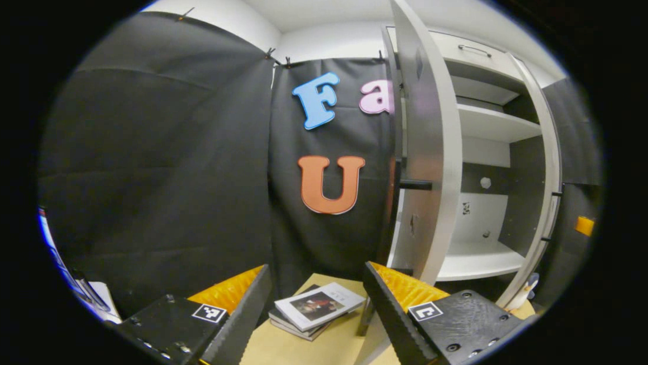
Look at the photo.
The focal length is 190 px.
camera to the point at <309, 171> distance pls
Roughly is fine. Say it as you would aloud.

Nine hundred twenty-four millimetres.

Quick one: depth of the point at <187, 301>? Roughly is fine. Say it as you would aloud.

Sixty millimetres.

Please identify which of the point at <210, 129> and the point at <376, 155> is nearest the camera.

The point at <210, 129>.

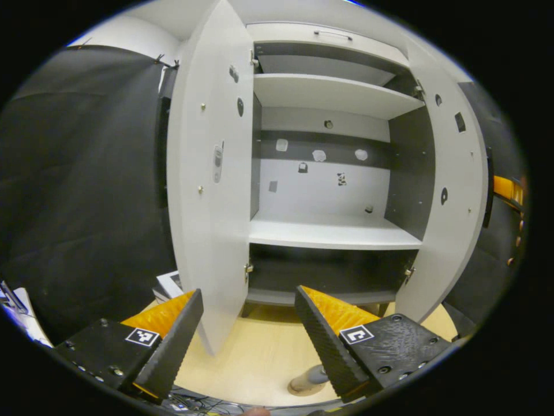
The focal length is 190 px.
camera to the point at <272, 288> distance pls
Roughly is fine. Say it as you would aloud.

Four hundred sixty-five millimetres.

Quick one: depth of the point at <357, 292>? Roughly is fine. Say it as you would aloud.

Four hundred thirty-nine millimetres.

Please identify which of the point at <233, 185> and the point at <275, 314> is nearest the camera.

The point at <233, 185>.

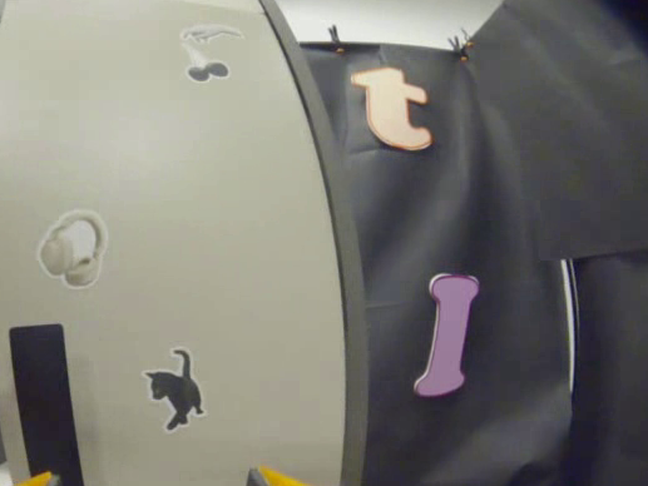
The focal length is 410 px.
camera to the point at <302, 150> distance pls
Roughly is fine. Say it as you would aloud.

Three hundred twenty-six millimetres.

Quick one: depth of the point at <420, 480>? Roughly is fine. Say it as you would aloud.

Seven hundred forty-two millimetres.

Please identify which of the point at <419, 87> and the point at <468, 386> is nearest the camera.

The point at <468, 386>.

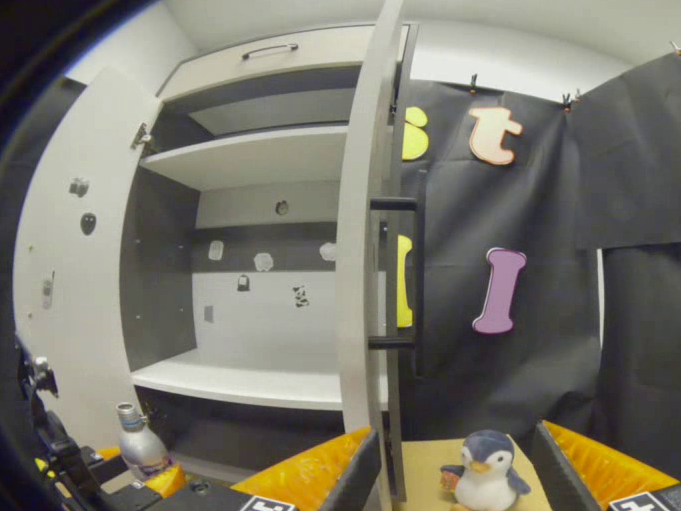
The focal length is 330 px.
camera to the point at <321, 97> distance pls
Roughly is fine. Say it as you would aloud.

Five hundred eighty-three millimetres.

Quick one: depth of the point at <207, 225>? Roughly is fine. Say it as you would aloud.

Six hundred eighty-two millimetres.

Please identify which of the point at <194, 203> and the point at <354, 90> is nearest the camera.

The point at <354, 90>.

